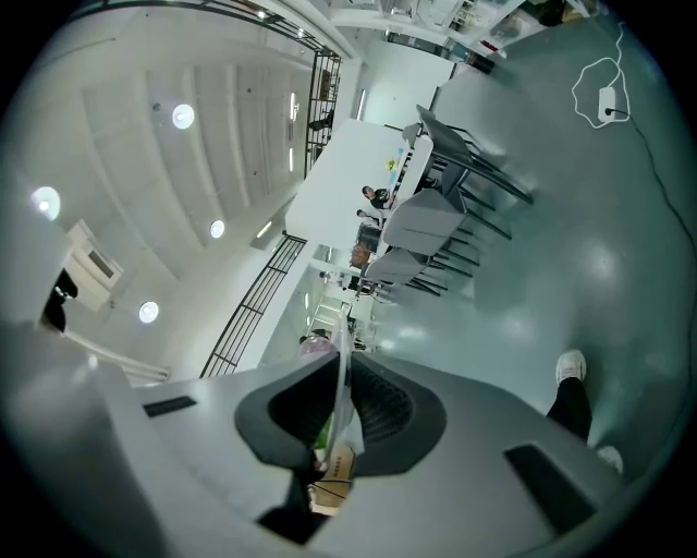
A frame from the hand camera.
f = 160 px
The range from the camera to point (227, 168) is 4.79 m.
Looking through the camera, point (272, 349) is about 4.53 m away.
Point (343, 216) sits 4.96 m from the camera.
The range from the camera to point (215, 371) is 3.35 m.
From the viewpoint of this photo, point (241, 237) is 5.95 m away.
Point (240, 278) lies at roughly 5.03 m from the camera.
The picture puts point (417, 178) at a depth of 0.87 m.
